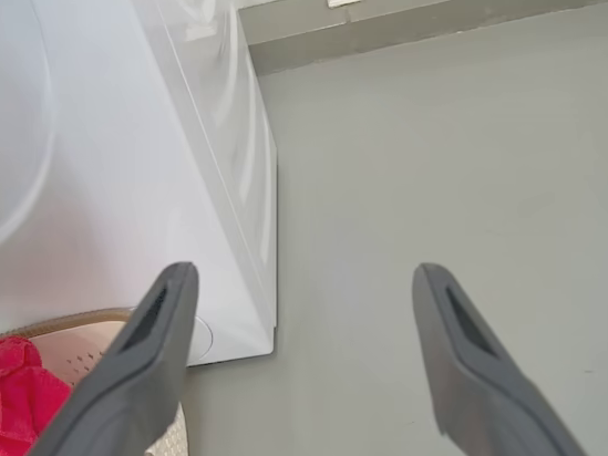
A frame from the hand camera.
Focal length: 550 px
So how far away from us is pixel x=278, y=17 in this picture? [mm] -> ~1307 mm
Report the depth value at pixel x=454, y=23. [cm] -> ~120.3 cm
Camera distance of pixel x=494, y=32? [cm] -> ~117.6 cm
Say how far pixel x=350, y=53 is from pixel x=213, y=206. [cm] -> ~87.4 cm
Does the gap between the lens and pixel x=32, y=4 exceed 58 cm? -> no
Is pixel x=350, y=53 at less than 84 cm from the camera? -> no
